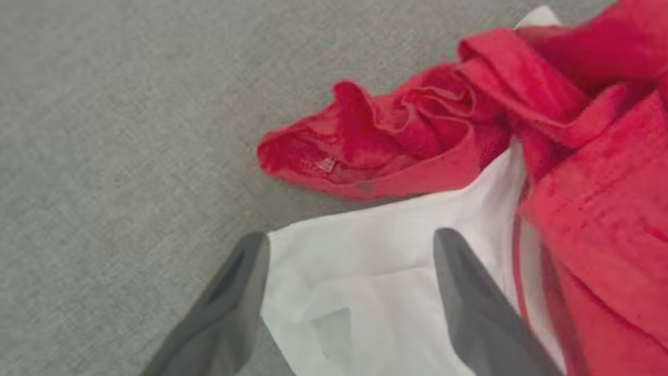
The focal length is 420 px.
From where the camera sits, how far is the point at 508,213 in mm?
157

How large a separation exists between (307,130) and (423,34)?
3.36 inches

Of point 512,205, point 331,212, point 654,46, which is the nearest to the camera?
point 654,46

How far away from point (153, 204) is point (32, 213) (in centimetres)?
5.0

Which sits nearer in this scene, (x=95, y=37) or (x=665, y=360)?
(x=665, y=360)

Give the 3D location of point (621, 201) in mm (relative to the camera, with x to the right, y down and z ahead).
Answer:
(94, 4, 128)

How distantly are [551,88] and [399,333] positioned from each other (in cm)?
9.9

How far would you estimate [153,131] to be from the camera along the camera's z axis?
0.627 feet

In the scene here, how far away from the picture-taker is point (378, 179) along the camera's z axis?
0.153 m

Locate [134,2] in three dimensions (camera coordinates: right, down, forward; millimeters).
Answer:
(-95, -88, 210)

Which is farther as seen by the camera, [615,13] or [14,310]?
[14,310]

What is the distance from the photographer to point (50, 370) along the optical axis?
16.6cm

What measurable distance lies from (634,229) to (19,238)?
0.770 ft

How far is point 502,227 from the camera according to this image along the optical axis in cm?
15.6

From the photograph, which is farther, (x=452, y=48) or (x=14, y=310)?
(x=452, y=48)

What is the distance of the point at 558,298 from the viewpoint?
0.152 meters

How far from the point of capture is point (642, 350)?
12.8 cm

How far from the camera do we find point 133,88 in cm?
19.7

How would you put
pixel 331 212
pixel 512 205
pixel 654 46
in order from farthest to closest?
1. pixel 331 212
2. pixel 512 205
3. pixel 654 46

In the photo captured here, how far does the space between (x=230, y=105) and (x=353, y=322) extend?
111 mm

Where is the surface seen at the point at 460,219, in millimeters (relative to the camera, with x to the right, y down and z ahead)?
(48, 12, 154)

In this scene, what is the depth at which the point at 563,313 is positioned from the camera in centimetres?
15.0

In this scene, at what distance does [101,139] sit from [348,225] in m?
0.116
